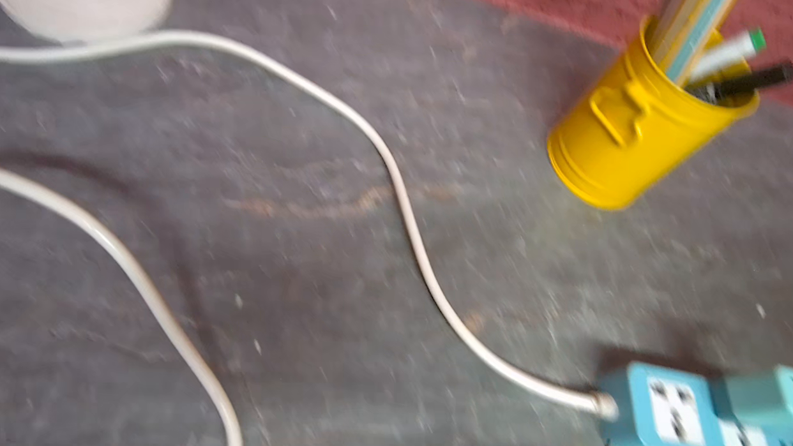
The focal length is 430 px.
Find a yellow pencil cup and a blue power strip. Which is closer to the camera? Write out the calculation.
Yellow pencil cup: pixel (636, 126), depth ≈ 30.5 cm
Blue power strip: pixel (671, 427), depth ≈ 26.6 cm
Compare the depths: 26.6 < 30.5
Closer: blue power strip
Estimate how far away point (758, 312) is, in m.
0.368
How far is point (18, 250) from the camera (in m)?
0.249
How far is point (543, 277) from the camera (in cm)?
32.9
